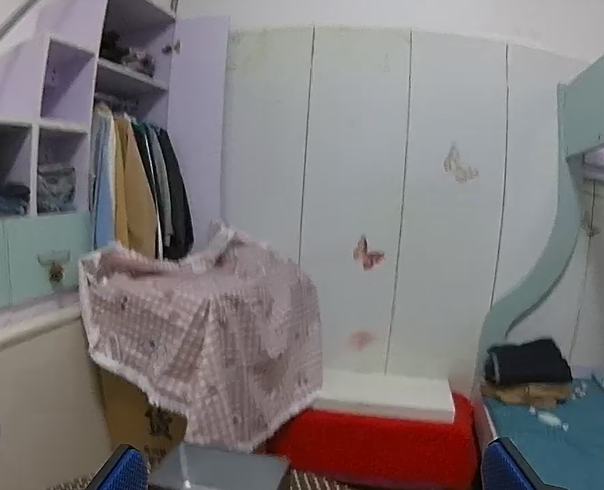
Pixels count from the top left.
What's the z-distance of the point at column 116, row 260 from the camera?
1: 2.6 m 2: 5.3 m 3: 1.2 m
3

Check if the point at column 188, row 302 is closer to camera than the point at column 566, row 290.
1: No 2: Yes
2

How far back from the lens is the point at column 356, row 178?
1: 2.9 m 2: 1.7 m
2

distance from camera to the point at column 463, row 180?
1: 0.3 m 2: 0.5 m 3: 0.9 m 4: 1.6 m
4

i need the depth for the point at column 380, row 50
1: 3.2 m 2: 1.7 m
2

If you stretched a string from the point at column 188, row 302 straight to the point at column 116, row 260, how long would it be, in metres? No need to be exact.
0.4 m

